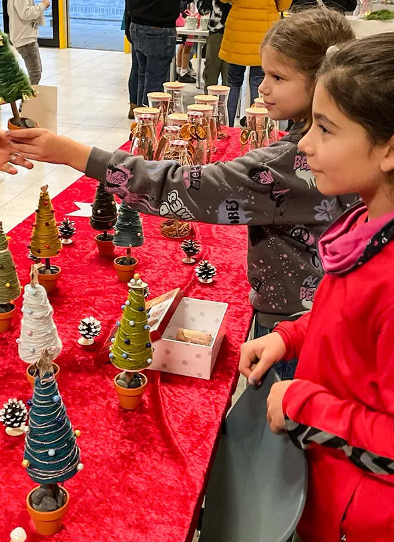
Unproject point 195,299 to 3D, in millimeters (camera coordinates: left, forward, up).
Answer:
(4, 1638, -73)

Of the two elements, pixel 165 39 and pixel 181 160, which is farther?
pixel 165 39

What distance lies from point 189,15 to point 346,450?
291 inches

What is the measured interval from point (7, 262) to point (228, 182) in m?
0.55

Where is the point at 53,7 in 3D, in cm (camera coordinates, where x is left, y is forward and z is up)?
(253, 1112, 464)

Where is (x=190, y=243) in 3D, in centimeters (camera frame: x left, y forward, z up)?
(2, 206, 9)

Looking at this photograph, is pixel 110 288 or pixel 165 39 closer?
pixel 110 288

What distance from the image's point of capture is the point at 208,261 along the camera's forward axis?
6.51 feet

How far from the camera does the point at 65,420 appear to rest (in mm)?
989

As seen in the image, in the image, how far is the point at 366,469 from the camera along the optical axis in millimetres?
953

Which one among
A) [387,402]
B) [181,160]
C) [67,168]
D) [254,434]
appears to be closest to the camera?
[387,402]

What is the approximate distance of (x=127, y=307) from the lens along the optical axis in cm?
125

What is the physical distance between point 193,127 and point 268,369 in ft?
5.14

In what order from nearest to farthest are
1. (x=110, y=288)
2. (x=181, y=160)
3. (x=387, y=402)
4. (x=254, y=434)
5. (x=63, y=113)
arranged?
(x=387, y=402) → (x=254, y=434) → (x=110, y=288) → (x=181, y=160) → (x=63, y=113)

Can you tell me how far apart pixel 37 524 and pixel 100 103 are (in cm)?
676

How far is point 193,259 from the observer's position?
2.01 meters

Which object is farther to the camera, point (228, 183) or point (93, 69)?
point (93, 69)

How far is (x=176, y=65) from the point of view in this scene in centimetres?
857

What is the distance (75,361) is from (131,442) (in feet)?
1.00

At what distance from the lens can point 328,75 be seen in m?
0.99

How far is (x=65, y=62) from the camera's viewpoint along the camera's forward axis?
9.89 meters

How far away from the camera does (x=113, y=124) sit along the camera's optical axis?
6.45m

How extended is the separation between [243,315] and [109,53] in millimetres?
10049
